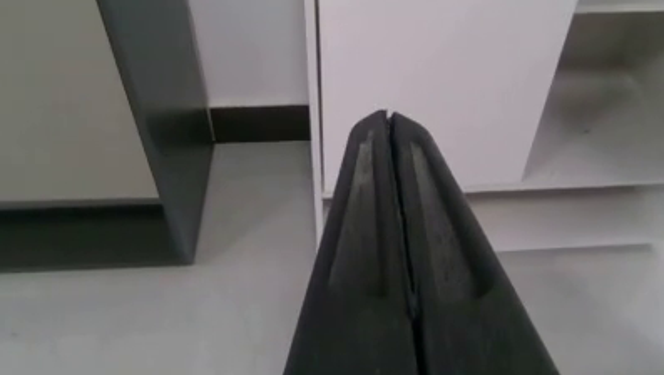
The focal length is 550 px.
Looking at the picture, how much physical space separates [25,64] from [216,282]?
0.354 metres

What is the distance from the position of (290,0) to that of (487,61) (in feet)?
1.107

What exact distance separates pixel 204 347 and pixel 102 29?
0.384 m

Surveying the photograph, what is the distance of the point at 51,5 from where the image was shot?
18.90 inches

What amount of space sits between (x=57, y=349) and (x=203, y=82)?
412 millimetres

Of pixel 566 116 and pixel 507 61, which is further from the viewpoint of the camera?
pixel 566 116

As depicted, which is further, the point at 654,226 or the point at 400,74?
the point at 654,226

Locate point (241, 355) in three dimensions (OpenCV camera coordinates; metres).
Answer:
(-0.107, 0.199, 0.666)

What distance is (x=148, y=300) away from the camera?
0.721m

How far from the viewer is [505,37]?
0.517 m

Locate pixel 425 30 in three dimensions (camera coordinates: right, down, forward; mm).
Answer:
(89, -148, 509)

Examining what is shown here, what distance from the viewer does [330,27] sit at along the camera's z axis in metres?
0.503

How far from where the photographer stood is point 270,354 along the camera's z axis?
66.7 centimetres

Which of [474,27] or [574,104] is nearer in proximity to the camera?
[474,27]

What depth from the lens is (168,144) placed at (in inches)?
25.79

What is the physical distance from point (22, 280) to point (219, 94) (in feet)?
1.239

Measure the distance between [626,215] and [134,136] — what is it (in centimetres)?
64.7

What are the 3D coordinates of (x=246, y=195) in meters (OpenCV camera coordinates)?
(-0.130, 0.011, 0.845)

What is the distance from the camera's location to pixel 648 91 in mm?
749

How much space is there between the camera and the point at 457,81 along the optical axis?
0.551 m

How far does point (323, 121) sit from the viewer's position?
0.582 m
